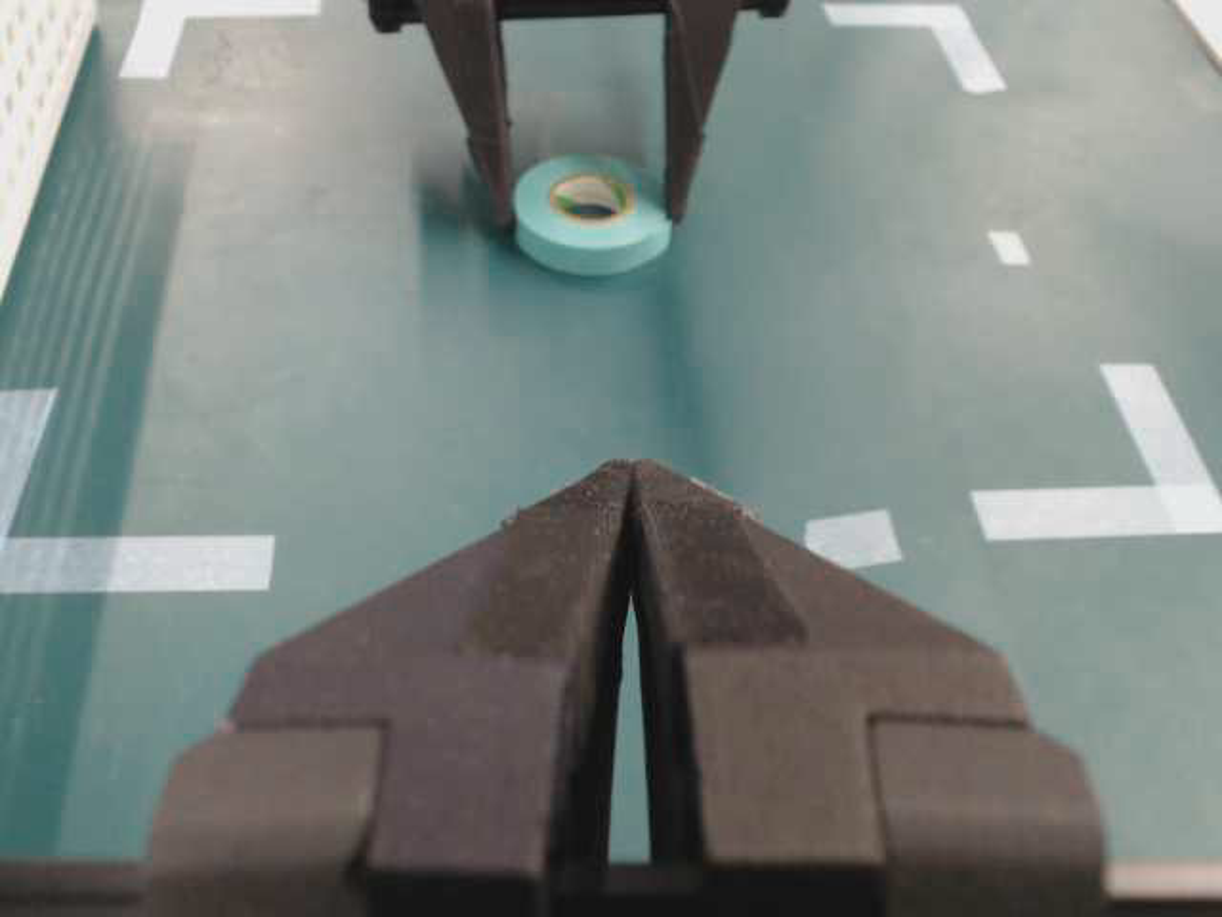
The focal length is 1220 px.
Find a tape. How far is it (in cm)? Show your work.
Position in the image: (592, 214)
Endpoints: (516, 216), (667, 216)
Span in pixels = 667 − 516 = 151 px
True span ≈ 5.0 cm
Distance = focal length × true span ÷ span in pixels = 1220 × 5.0 ÷ 151 = 40.4 cm
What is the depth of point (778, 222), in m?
0.420
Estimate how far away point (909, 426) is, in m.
0.358
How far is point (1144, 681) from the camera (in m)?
0.304
